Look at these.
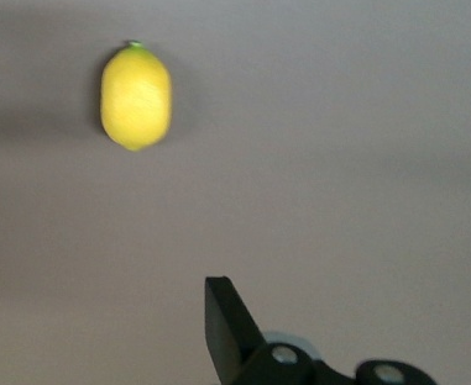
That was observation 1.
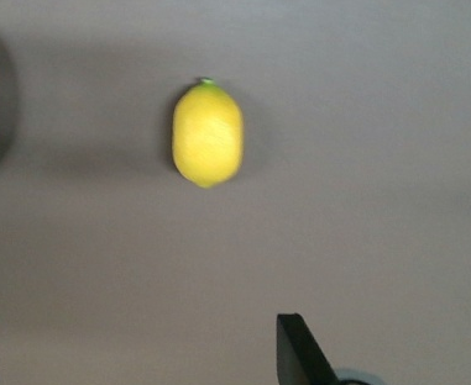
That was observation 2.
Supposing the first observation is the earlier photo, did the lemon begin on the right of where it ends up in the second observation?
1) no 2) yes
1)
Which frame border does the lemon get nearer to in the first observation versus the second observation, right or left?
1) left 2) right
1)
